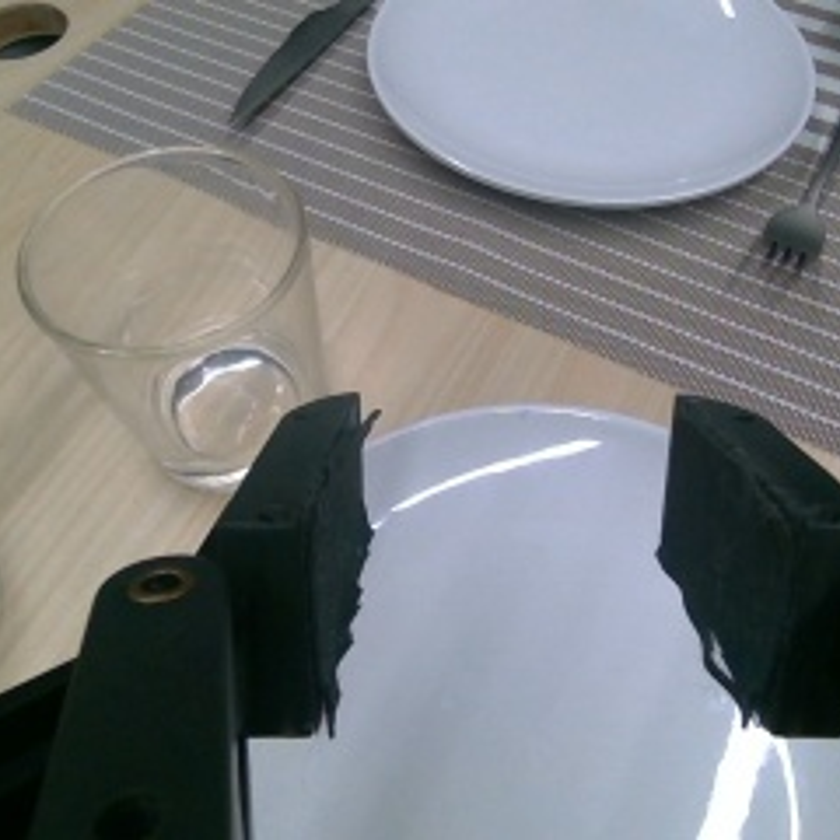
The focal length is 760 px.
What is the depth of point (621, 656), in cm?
22.0
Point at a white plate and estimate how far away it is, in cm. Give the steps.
Location: (600, 103)
Edges: (383, 103), (810, 103)
Apparent span = 810 − 383 = 427 px
Physical span ≈ 18.6 cm
Depth = focal length × physical span / apparent span = 760 × 18.6 / 427 = 33.1 cm
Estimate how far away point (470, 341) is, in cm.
28.4
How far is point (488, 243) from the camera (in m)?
0.309
